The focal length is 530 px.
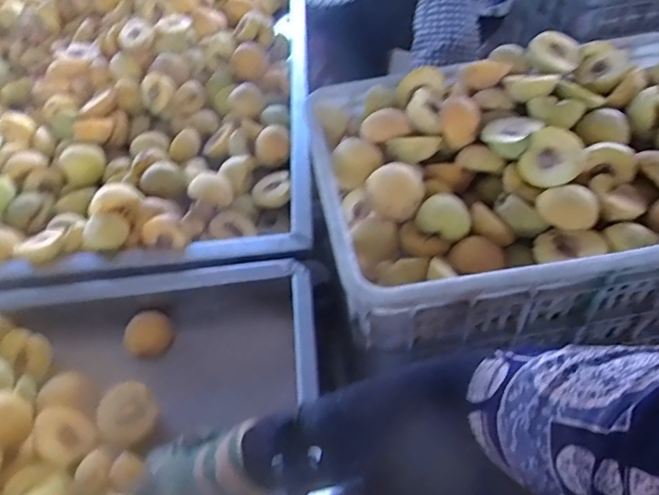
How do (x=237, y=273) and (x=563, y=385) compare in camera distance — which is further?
(x=237, y=273)

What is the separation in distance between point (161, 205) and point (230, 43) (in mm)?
430

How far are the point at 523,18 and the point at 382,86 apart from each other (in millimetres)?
924

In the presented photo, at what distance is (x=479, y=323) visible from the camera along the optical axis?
0.566m

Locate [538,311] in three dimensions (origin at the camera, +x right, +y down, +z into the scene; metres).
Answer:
(0.229, 0.070, 0.580)

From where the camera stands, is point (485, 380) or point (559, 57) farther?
point (559, 57)

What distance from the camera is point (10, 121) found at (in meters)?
0.843

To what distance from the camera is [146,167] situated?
0.799 metres

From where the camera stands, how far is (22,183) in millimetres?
788

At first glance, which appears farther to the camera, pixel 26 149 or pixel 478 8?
pixel 478 8

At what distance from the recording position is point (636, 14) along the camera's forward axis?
1125 millimetres

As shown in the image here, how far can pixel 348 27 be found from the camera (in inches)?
48.74

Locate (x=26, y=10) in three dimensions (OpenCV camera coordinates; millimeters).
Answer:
(-662, -517, 1159)

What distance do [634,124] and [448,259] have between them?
0.276m

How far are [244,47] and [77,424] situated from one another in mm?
687

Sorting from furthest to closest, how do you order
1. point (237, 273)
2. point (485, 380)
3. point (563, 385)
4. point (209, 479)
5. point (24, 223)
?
point (24, 223) > point (237, 273) > point (209, 479) > point (485, 380) > point (563, 385)

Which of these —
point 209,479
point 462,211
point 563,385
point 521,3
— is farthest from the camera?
point 521,3

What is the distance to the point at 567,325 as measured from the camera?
594mm

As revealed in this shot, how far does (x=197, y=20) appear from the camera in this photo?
1033mm

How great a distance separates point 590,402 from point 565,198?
33.5 cm

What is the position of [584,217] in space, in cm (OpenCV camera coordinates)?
(26.6, -3.1, 55.2)

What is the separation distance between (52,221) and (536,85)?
67.2 centimetres

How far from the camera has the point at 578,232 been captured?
21.72 inches
